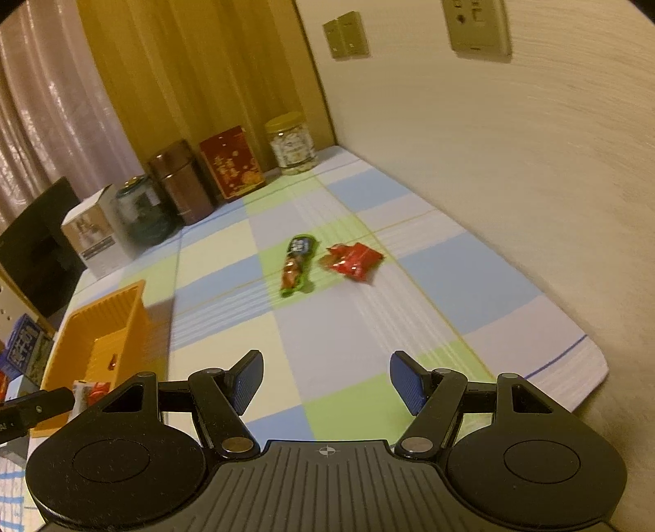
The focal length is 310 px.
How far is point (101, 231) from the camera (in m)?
0.572
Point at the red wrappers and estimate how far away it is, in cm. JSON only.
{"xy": [353, 257], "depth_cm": 38.3}
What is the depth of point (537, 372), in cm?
23.2
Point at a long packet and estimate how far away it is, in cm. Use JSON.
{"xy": [296, 264], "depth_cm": 41.6}
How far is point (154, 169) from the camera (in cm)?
59.0
